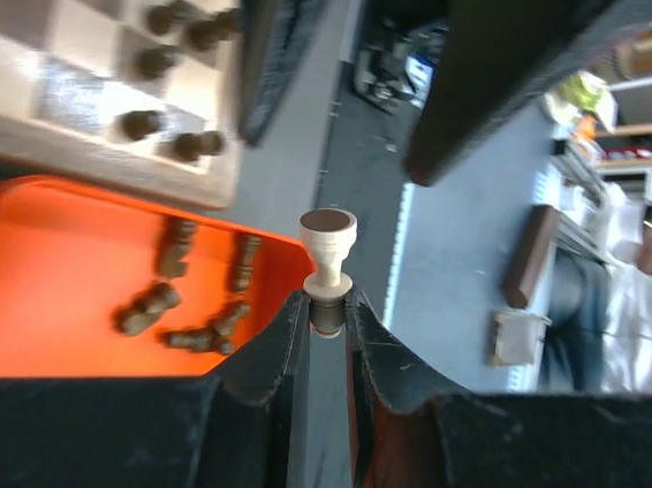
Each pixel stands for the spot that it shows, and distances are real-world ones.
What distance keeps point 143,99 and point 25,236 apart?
0.093 meters

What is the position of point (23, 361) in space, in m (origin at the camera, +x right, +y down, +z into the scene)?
(-0.155, 0.060, 0.227)

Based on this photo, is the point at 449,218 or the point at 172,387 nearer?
the point at 172,387

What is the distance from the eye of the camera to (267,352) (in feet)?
0.303

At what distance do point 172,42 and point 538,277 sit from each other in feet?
1.918

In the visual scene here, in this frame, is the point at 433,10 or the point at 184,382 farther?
the point at 433,10

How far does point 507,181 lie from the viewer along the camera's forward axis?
25.11 inches

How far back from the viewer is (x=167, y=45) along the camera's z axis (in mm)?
230

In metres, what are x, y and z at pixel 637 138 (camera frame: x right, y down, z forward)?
(2.252, -0.762, 3.221)

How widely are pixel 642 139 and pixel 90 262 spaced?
389.0 cm

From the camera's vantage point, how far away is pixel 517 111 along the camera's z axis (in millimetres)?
113

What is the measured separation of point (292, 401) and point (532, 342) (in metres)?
0.729

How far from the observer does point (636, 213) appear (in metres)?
0.932

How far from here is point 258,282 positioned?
0.329 meters

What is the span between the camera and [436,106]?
0.129 meters

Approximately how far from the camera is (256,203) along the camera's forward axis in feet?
1.087

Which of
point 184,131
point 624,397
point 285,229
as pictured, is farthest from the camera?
point 285,229

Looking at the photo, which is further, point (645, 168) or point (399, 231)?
point (645, 168)

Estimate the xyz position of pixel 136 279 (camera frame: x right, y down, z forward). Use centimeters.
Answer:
(-11.3, 2.1, 26.8)

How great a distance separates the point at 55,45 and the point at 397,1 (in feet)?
0.950

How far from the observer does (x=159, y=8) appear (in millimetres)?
238

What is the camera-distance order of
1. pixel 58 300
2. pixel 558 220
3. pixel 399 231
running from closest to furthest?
pixel 58 300 → pixel 399 231 → pixel 558 220
